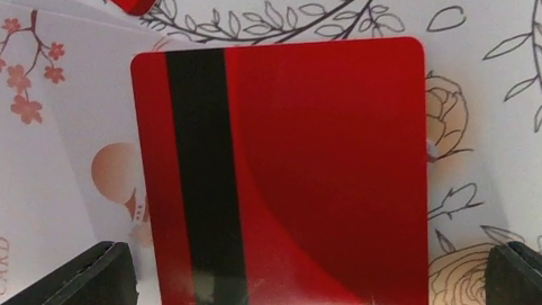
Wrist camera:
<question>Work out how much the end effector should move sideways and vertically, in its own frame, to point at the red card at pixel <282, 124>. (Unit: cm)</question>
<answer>You'd move 0.6 cm left and 2.7 cm up.</answer>
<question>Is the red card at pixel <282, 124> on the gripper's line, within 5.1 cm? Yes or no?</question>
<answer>Yes</answer>
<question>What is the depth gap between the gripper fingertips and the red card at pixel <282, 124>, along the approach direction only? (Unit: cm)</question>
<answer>Around 0.9 cm to go.</answer>
